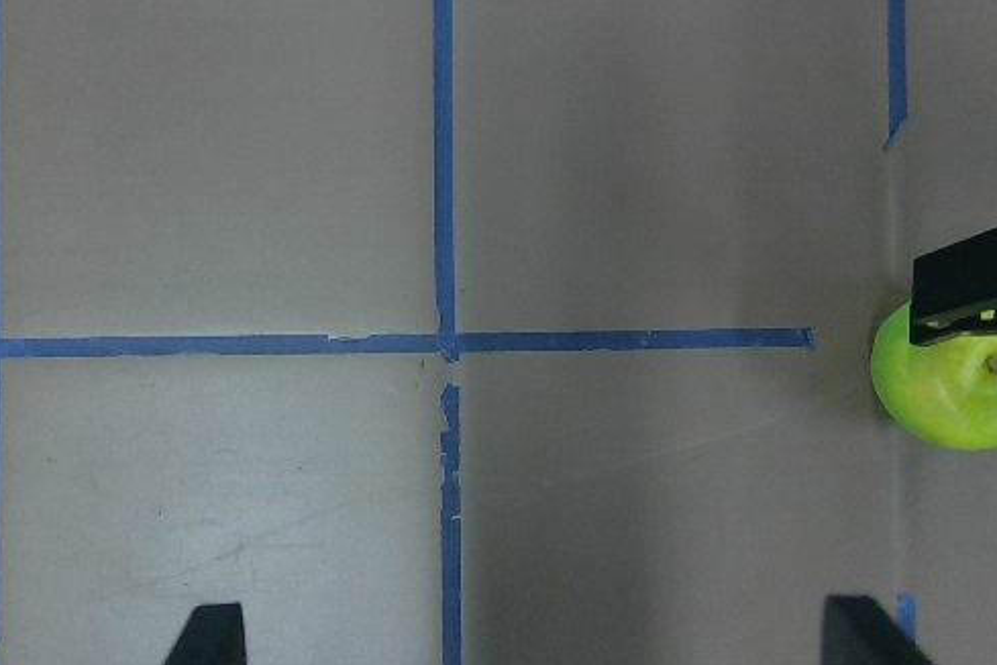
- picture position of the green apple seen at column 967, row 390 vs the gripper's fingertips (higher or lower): higher
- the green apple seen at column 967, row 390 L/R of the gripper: right
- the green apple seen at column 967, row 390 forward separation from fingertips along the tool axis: 0.28 m
